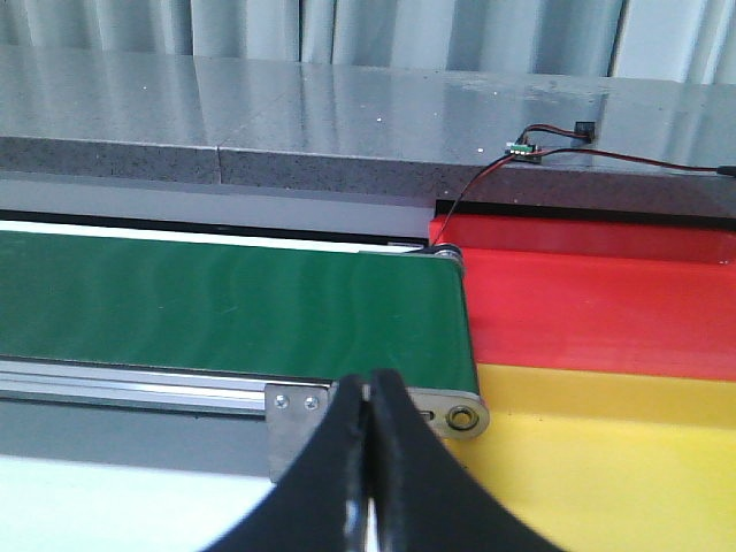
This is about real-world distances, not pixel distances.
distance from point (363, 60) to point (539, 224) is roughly 740 mm
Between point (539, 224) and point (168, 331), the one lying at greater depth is point (539, 224).
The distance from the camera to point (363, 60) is 1182 mm.
